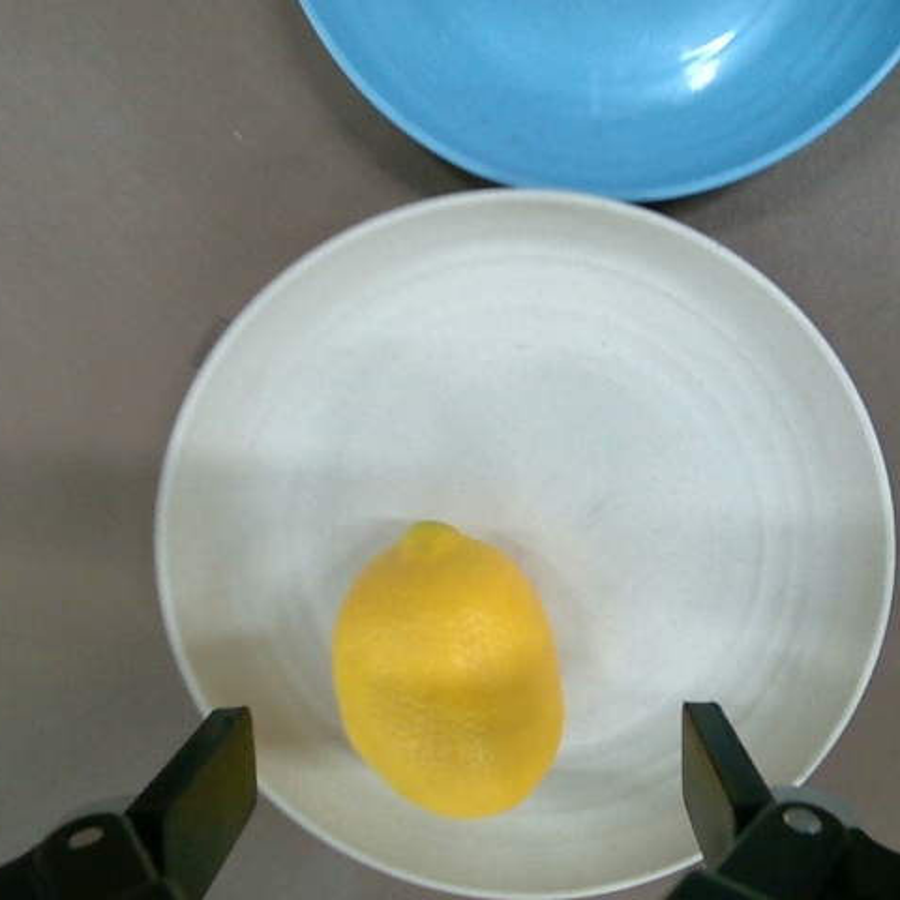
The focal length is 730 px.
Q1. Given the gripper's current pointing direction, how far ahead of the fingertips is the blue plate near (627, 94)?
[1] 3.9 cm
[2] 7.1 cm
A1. 2

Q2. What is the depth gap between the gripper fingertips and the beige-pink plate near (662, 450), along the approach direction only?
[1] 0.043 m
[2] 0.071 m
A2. 2

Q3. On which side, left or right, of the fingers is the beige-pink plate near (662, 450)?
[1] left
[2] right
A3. 2

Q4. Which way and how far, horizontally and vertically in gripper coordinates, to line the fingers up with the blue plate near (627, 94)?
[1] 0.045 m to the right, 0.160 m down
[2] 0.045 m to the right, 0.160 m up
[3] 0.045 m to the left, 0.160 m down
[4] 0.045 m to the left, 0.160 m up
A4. 2

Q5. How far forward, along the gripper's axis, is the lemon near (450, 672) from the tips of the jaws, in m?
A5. 0.019 m

